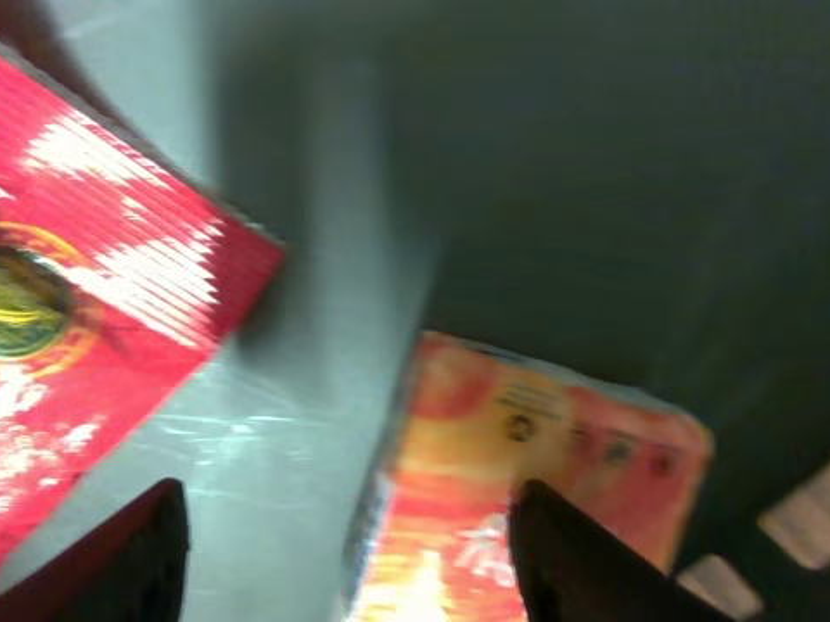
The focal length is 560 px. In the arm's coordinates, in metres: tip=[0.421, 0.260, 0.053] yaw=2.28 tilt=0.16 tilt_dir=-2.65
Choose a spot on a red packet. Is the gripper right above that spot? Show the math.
Red packet: at (23, 279)
Spot straight below the gripper: (336, 427)
Error right in the image ≈ -0.054 m
Error up in the image ≈ 0.037 m
Image right, in the arm's axes = (cos(yaw), sin(yaw)) = (cos(2.28), sin(2.28)) = (-0.651, 0.759)
Image up, in the arm's axes = (-sin(yaw), cos(yaw)) = (-0.759, -0.651)
Move = error right * image right + error up * image up = -0.054 * (-0.651, 0.759) + 0.037 * (-0.759, -0.651) = (0.007, -0.065) m
Goal = tip + move = (0.421, 0.260) + (0.007, -0.065) = (0.428, 0.195) m
Distance to move = sqrt(0.007^2 + (-0.065)^2) = 0.065 m
Lined up (within 0.02 m)? 0.065 >= 0.02, so no
